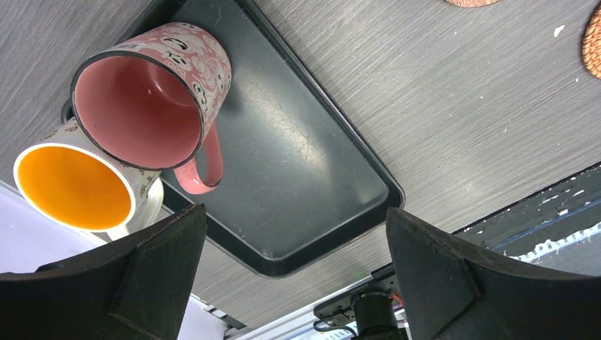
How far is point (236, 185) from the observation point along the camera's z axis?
386mm

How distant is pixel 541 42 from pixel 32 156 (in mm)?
457

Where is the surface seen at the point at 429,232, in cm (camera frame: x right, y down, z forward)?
(4.3, 2.0, 10.2)

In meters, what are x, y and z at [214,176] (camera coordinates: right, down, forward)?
(-0.075, 0.004, 0.269)

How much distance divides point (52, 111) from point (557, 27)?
0.517 meters

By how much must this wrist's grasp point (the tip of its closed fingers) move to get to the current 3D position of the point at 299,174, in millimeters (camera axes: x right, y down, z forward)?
(2, -15, 228)

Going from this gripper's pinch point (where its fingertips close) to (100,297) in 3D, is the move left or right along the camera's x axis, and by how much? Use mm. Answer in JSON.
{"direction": "left", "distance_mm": 44}

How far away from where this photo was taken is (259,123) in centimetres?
33.8

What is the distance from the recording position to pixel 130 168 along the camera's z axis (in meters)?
0.240

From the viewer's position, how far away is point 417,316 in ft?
0.353

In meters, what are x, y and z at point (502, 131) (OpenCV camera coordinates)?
(0.231, -0.047, 0.348)

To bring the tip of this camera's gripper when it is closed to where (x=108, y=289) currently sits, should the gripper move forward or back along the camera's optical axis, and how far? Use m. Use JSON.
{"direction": "back", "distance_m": 0.077}

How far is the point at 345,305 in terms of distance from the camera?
525mm

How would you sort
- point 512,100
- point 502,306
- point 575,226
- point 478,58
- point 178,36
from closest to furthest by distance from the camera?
point 502,306, point 178,36, point 478,58, point 512,100, point 575,226

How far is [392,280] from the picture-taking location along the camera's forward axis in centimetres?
48.6

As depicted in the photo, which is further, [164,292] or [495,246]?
[495,246]

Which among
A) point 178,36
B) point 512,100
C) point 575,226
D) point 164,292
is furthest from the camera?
point 575,226

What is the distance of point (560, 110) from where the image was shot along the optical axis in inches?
13.13

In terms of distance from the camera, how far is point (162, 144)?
252 mm

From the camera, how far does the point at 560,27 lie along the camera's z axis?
286mm

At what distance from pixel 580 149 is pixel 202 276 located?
0.543 metres

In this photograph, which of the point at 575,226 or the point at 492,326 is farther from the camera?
the point at 575,226

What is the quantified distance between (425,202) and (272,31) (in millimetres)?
287

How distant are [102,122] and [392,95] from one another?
26.5 centimetres

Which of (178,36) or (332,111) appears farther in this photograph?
(332,111)

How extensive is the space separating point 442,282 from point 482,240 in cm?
43.1

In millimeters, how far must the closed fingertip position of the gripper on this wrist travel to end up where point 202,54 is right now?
158
